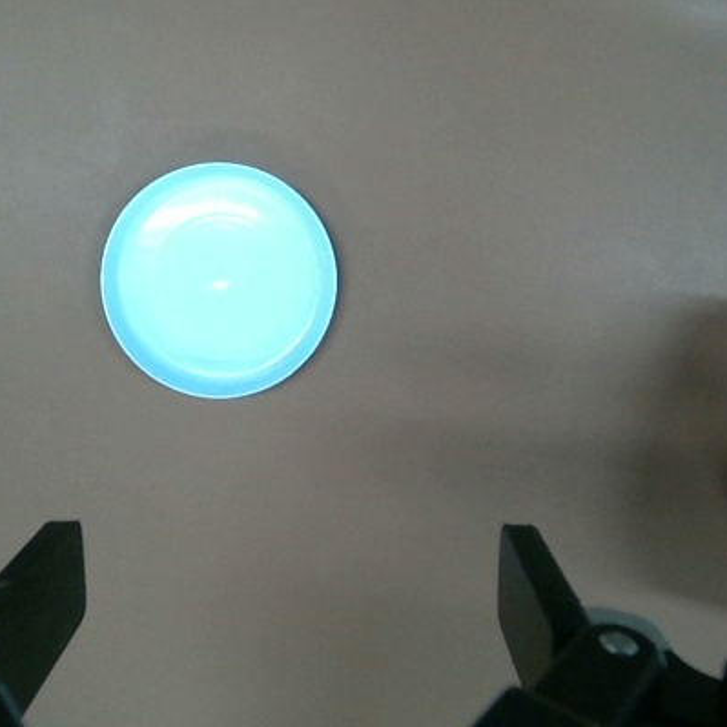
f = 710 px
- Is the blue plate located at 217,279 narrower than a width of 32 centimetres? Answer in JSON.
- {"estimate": true}
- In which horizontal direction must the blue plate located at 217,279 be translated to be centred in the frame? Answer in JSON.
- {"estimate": "right"}
